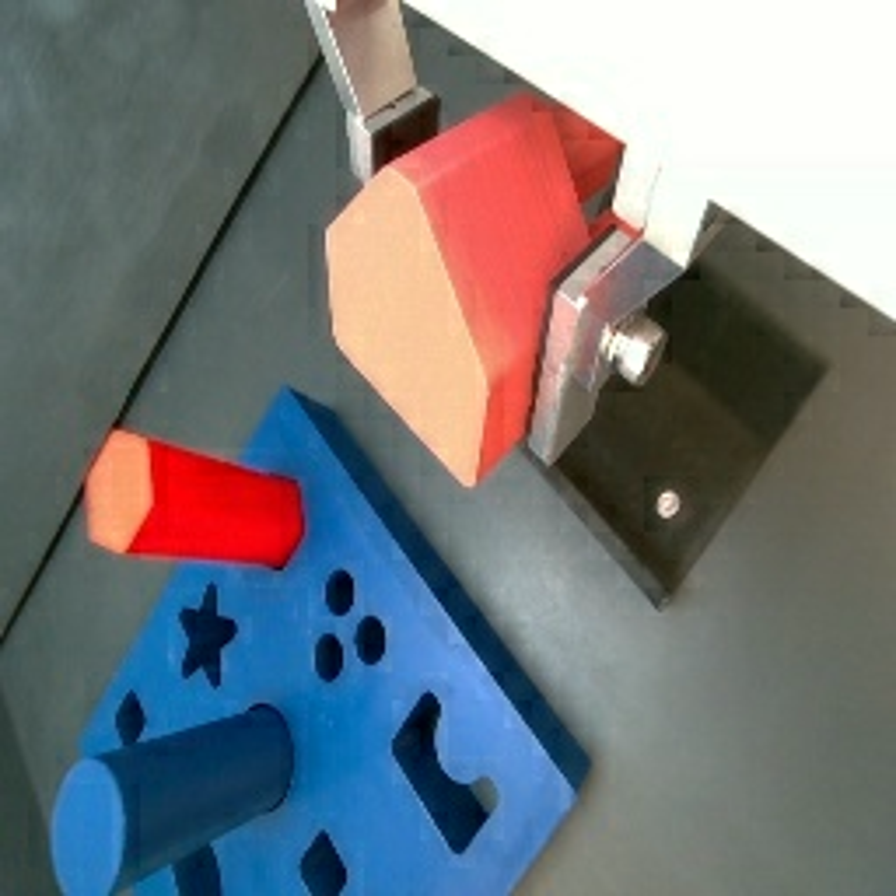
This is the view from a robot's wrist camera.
Work out how far the thick blue cylinder at pixel <124, 817> is from the camera's viewpoint. Round it.
Answer: 20 cm
The tall red peg at pixel <145, 495> — how long is it? Round it.
Answer: 10 cm
Pick the nearer of the tall red peg at pixel <145, 495> and the blue board at pixel <428, 761>.
Answer: the tall red peg
